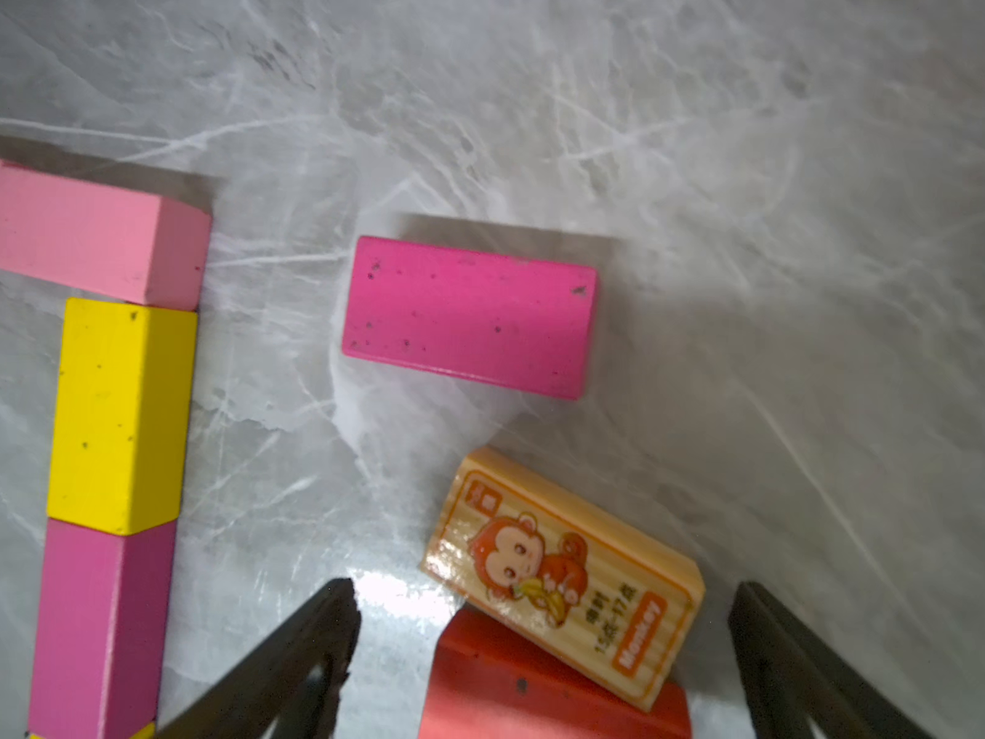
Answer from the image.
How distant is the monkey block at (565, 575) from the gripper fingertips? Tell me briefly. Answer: roughly 0.008 m
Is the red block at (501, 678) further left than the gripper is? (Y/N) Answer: Y
